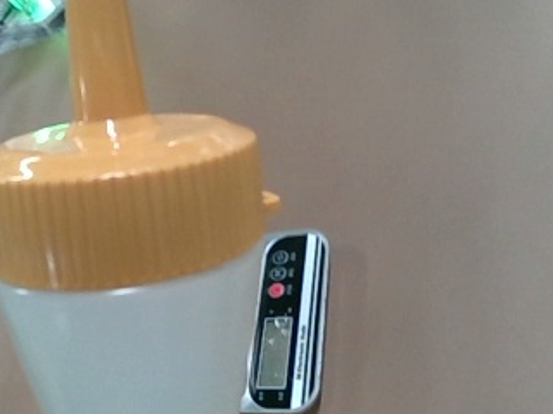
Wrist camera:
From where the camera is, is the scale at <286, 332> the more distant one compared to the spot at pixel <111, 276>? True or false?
True

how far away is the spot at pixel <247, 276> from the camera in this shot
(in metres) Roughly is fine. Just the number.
0.10

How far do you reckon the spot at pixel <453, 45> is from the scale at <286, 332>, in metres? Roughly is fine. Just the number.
0.31

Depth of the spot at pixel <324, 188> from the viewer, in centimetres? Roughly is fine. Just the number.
57

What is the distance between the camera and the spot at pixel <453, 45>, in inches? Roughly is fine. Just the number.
24

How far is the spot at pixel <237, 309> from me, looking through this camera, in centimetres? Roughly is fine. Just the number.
10

